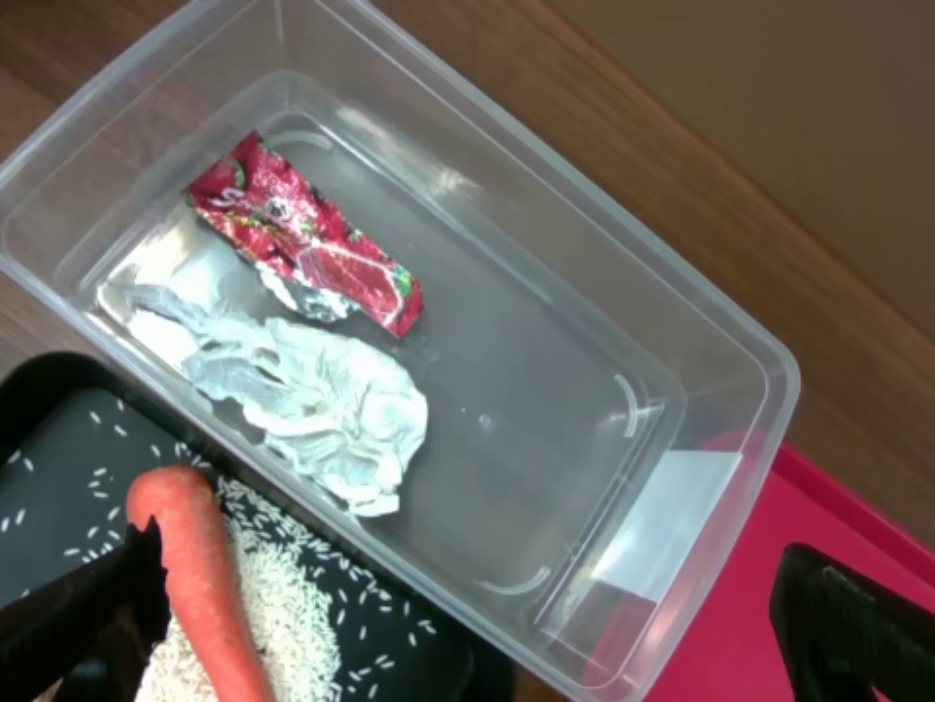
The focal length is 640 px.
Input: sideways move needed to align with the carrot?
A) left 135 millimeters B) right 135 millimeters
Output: A) left 135 millimeters
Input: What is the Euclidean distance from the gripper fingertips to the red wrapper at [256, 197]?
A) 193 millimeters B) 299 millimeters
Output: B) 299 millimeters
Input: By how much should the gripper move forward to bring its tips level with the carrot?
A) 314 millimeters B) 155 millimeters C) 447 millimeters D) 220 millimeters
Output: B) 155 millimeters
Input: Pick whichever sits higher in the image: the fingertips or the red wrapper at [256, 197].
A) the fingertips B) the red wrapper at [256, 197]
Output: B) the red wrapper at [256, 197]
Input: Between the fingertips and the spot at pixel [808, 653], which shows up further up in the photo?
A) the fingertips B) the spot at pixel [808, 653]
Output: A) the fingertips
